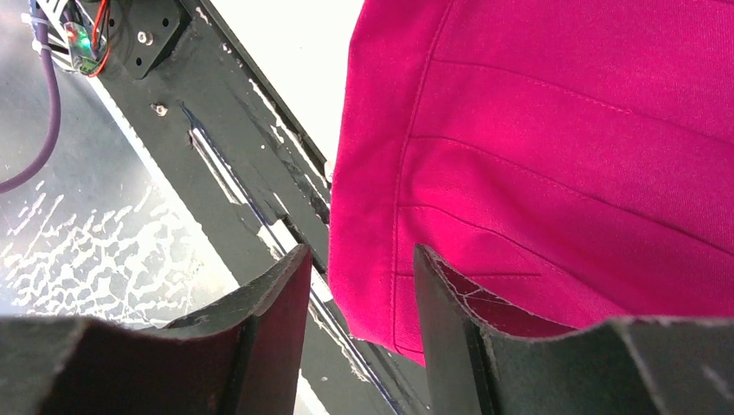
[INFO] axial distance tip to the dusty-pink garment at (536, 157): 2.1 inches
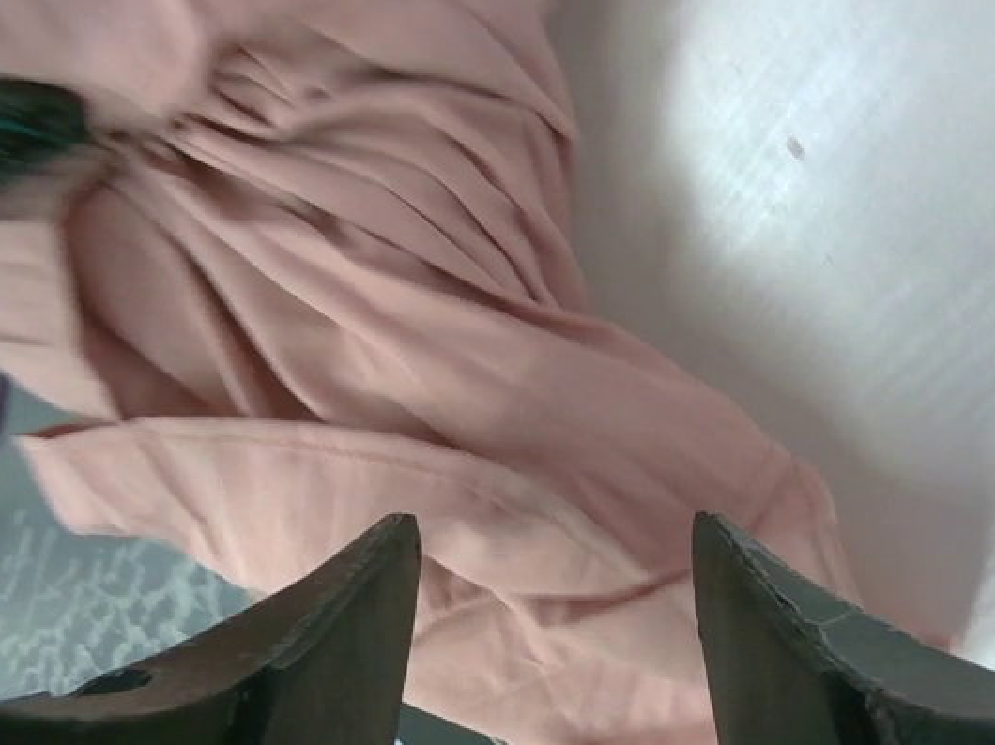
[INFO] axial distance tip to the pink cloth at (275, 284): 2.8 inches
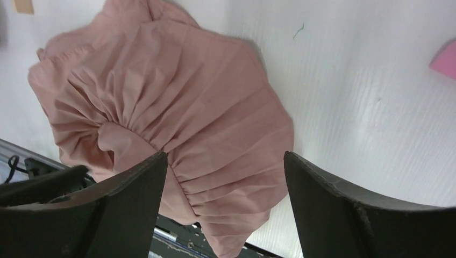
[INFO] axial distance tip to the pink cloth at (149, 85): 4.0 inches
